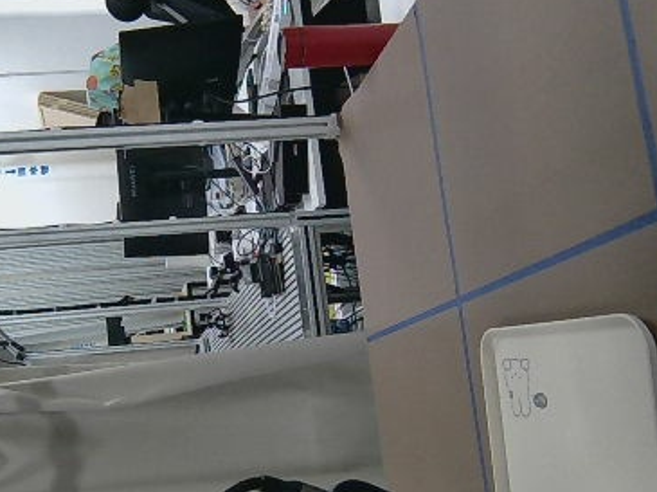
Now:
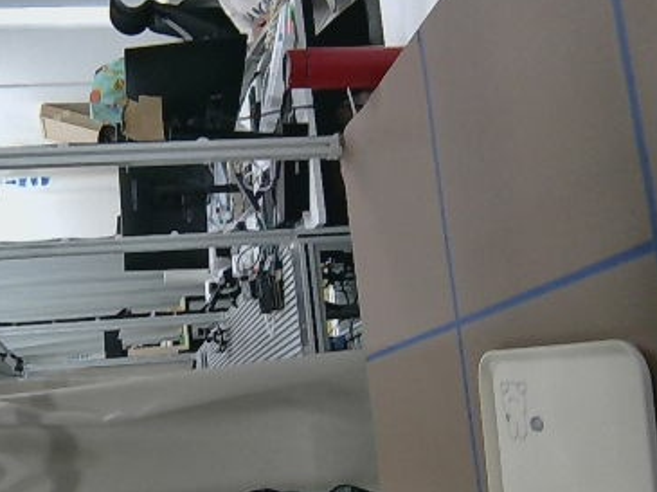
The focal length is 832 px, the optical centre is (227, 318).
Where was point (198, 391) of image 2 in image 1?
[199, 376]
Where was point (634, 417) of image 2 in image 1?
[639, 391]
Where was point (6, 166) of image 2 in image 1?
[2, 152]
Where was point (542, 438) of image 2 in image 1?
[546, 415]
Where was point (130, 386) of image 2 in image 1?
[131, 372]
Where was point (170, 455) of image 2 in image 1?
[172, 440]
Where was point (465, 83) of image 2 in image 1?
[463, 56]
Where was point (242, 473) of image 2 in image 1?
[243, 457]
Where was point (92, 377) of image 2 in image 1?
[94, 364]
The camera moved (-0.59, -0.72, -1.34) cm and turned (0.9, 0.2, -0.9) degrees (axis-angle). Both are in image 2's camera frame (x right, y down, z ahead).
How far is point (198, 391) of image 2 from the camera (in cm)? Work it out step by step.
Same point in image 1: (199, 376)
Lens distortion: small
Corrected for the turn = (199, 376) rotated by (-0.9, -0.2, 0.9) degrees = (195, 389)
Disparity in x = 195 − 198 = -3 px, too small to triangulate
Depth ≈ 196.5 cm
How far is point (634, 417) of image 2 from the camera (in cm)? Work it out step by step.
Same point in image 1: (639, 391)
Lens distortion: small
Corrected for the turn = (639, 391) rotated by (-0.9, -0.2, 0.9) degrees = (635, 410)
Disparity in y = 410 − 417 = -7 px, too small to triangulate
Depth ≈ 70.6 cm
